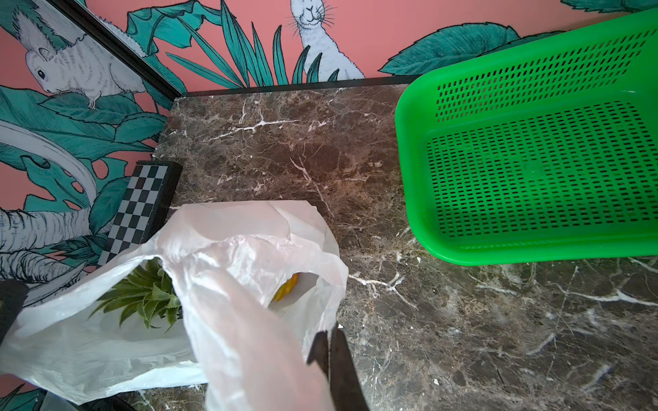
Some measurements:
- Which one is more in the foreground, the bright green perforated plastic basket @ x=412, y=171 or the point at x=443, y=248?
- It looks like the point at x=443, y=248 is nearer.
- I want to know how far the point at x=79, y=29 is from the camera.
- 541 mm.
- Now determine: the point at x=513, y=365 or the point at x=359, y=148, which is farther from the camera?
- Probably the point at x=359, y=148.
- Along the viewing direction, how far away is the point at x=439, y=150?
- That's 406 mm.
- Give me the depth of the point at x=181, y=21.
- 503 mm, roughly.
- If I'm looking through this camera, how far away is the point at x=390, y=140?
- Looks like 445 mm.
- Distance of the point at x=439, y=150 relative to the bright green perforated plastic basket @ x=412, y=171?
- I get 127 mm.
